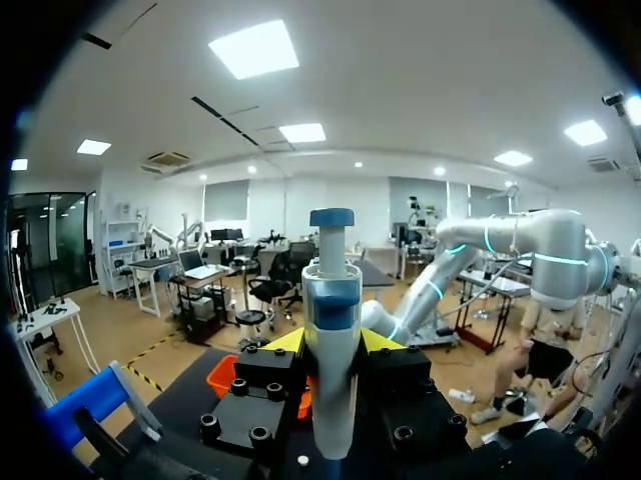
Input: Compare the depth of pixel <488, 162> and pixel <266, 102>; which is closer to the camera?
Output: Pixel <266, 102>
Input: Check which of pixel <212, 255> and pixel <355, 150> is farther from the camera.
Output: Pixel <212, 255>
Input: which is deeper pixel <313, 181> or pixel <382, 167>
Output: Pixel <313, 181>
